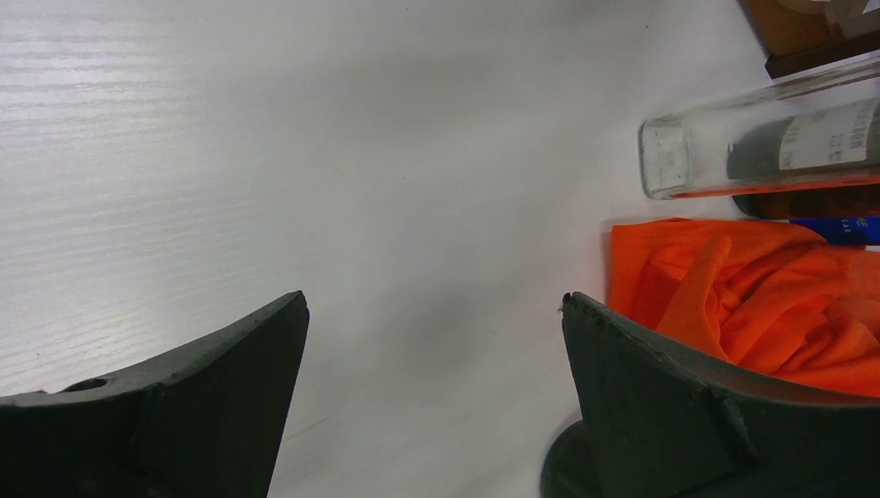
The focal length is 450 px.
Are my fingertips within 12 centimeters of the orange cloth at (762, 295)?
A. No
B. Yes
A. No
